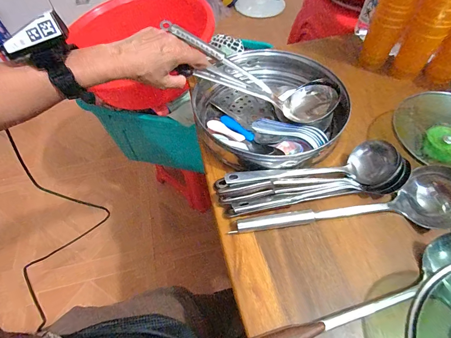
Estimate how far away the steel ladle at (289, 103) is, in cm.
47.8
